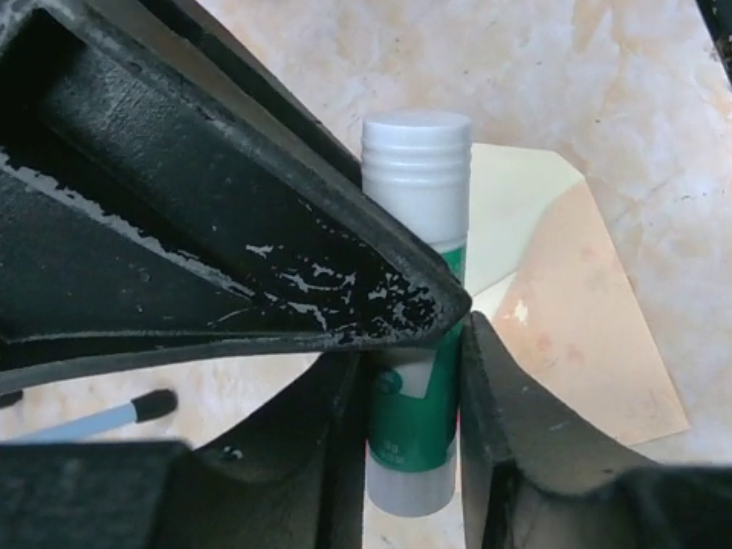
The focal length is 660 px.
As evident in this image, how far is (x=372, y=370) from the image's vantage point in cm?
13.0

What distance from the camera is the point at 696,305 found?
9.99 inches

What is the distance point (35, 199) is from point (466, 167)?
0.226 feet

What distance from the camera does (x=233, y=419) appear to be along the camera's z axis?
0.433m

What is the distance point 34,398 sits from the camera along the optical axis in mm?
605

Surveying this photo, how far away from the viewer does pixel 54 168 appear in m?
0.094

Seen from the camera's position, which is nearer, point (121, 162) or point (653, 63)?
point (121, 162)

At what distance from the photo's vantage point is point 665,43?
0.261m

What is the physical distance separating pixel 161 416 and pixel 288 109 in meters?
0.388

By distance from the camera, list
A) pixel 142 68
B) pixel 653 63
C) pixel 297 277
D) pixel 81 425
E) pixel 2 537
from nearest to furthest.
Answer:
1. pixel 2 537
2. pixel 142 68
3. pixel 297 277
4. pixel 653 63
5. pixel 81 425

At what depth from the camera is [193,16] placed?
0.397 feet

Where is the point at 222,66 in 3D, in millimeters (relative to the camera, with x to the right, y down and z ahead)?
(-26, -38, 120)

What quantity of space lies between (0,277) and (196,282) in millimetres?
29

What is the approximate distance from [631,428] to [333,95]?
240 mm

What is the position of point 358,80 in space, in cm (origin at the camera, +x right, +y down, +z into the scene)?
(-0.4, -10.9, 36.9)

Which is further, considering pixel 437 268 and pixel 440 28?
pixel 440 28

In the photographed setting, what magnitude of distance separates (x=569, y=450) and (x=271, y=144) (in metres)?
0.057

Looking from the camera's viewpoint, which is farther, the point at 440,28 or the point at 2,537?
the point at 440,28

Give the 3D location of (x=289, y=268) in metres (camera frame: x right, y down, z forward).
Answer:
(-0.012, -0.001, 0.109)

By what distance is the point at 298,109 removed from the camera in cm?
12.6

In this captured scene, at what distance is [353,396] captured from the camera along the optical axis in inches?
4.44

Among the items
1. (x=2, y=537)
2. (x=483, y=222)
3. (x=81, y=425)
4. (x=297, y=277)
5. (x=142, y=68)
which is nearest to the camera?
(x=2, y=537)
